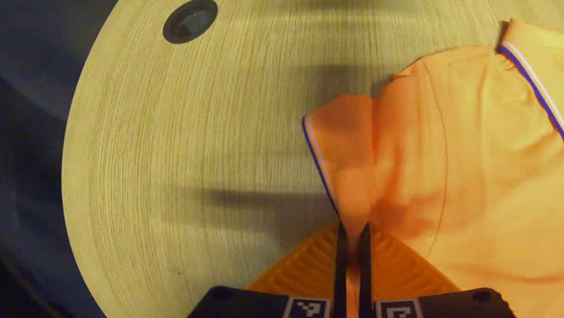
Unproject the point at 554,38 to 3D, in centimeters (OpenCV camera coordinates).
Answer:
(24.0, -11.6, 11.8)

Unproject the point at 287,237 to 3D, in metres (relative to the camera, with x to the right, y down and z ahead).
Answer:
(0.001, 0.057, 0.165)

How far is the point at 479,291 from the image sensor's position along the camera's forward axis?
6.2 cm

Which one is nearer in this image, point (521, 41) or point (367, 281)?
point (367, 281)

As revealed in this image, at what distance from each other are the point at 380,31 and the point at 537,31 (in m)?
0.152

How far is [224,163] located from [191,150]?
1.18 inches

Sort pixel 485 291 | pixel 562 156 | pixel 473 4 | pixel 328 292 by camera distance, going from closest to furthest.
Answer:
pixel 485 291 → pixel 328 292 → pixel 562 156 → pixel 473 4

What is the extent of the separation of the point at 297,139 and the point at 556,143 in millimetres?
195

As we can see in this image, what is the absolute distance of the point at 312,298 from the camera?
81mm

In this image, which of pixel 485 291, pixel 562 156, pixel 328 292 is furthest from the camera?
pixel 562 156

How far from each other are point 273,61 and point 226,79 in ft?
0.126

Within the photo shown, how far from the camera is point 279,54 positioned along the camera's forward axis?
18.3 cm

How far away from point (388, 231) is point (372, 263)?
0.151ft

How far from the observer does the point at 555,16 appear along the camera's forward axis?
0.123m

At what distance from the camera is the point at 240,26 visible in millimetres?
196

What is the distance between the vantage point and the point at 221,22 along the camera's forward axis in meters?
0.202

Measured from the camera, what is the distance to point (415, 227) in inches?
5.58

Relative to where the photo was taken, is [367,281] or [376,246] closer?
[367,281]

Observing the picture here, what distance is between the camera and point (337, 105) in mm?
164

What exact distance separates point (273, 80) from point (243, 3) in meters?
0.100

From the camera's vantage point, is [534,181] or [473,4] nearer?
[534,181]

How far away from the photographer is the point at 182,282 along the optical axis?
7.06 inches

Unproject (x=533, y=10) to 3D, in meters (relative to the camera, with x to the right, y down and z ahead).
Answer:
(0.243, -0.164, 0.132)
